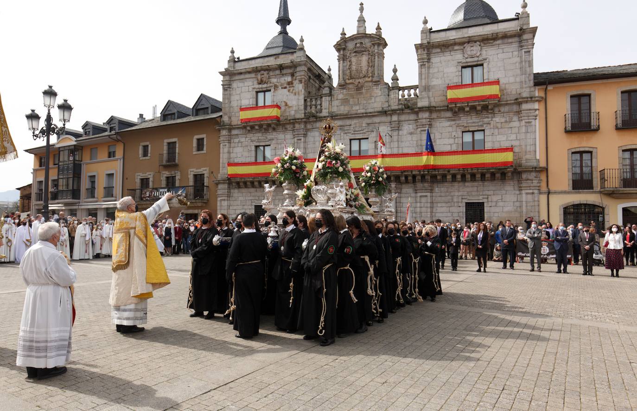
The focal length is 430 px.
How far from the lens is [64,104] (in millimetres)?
14828

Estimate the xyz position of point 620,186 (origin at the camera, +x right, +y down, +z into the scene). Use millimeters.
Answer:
(16607, -1034, 23672)

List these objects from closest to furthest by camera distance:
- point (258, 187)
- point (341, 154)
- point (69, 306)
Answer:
1. point (69, 306)
2. point (341, 154)
3. point (258, 187)

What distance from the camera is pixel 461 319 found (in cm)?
812

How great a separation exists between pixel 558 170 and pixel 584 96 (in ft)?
15.1

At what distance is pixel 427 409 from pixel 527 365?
81.8 inches

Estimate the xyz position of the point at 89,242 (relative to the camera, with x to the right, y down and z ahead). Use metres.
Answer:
(-11.17, 1.82, 20.98)

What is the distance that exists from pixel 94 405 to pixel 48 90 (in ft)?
44.3

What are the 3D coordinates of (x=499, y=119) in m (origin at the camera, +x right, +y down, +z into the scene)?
(10.98, -5.22, 26.08)

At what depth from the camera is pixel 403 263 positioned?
9.66 metres

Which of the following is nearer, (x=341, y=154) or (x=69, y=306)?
(x=69, y=306)

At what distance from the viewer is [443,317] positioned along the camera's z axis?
8320 mm

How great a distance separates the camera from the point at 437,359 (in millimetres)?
5629

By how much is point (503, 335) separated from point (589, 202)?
21305mm

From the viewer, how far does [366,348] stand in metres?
6.20

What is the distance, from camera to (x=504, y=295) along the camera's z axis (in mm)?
10891

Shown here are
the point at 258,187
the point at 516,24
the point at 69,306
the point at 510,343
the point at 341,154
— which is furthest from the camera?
the point at 258,187

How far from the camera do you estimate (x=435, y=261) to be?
35.0 ft

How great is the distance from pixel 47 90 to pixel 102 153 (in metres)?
27.8

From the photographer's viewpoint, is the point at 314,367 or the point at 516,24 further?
the point at 516,24

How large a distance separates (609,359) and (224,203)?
29.0 meters

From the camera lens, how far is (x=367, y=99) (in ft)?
95.2

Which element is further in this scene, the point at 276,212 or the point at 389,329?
the point at 276,212
